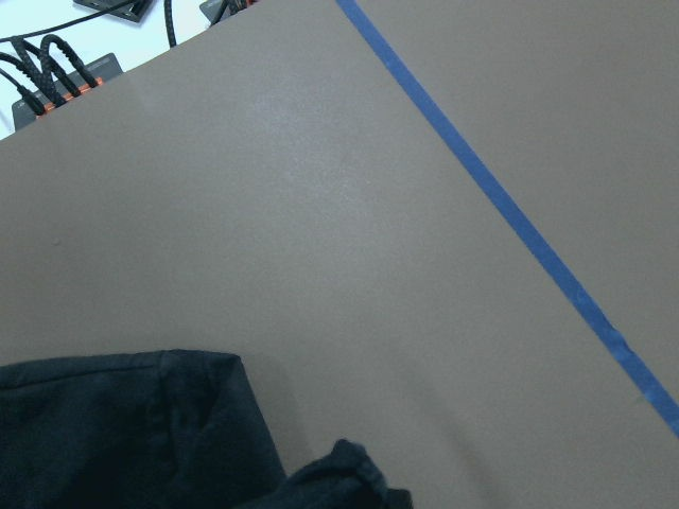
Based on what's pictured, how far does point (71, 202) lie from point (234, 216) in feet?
0.30

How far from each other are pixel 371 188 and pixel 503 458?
148 mm

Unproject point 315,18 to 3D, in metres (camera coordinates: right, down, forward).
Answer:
(-0.016, -0.147, 0.307)

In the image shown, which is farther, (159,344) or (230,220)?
(230,220)

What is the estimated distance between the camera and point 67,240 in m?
0.27

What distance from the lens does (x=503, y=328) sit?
240mm

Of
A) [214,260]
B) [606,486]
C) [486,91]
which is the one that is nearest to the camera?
[606,486]

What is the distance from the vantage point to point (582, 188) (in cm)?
26.1

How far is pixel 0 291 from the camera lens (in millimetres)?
257

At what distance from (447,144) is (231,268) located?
0.14 meters

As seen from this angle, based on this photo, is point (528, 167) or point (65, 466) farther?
point (528, 167)

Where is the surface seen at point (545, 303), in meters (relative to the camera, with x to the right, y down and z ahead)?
(0.101, 0.025, 0.243)

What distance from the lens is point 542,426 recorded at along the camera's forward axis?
225 mm

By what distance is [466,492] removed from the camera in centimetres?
21.8

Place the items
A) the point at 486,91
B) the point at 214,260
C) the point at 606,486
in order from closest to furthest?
the point at 606,486
the point at 214,260
the point at 486,91

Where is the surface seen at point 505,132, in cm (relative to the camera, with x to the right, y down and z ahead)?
(9.2, -6.8, 27.5)

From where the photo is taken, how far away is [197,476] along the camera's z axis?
0.709 ft

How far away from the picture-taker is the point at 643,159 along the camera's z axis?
0.27m

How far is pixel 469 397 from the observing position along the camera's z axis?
23.0 cm

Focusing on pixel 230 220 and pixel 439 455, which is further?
pixel 230 220

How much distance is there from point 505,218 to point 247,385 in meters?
0.16

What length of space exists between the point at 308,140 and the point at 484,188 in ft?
0.33

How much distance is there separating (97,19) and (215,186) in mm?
272
